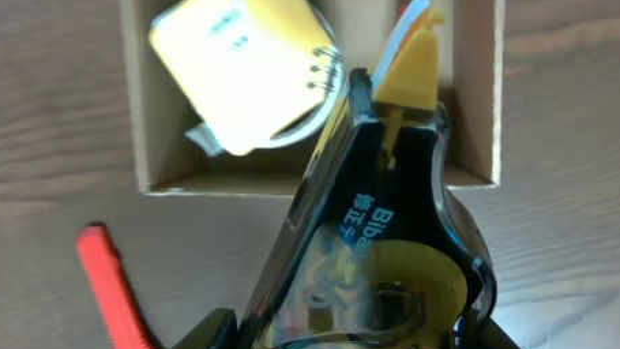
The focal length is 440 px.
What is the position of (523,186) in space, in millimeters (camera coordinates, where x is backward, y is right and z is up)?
(-314, 157, -8)

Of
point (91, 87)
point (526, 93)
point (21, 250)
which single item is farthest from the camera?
point (21, 250)

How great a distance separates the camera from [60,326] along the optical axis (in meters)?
0.373

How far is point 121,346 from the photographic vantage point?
35.5 cm

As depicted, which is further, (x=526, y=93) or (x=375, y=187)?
(x=526, y=93)

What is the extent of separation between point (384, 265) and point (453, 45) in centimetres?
27.4

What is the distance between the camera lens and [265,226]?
341 mm

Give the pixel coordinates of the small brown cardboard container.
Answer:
(484, 83)

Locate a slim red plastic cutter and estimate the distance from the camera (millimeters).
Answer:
(111, 292), 352 millimeters

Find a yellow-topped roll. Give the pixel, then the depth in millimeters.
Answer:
(241, 41), 223 millimeters

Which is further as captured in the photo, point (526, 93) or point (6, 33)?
point (6, 33)

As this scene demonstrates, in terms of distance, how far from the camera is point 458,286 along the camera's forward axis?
2.60 inches

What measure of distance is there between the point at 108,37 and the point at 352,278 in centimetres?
33.1

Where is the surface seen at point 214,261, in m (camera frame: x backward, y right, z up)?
(-0.350, -0.074, -0.067)

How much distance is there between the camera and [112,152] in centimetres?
34.7

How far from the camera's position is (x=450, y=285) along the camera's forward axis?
66 mm

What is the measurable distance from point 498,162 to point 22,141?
0.346 metres

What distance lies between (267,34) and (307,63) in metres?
0.024

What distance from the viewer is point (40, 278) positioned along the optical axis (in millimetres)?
370

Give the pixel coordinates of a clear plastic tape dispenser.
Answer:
(369, 259)

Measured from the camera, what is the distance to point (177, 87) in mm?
267
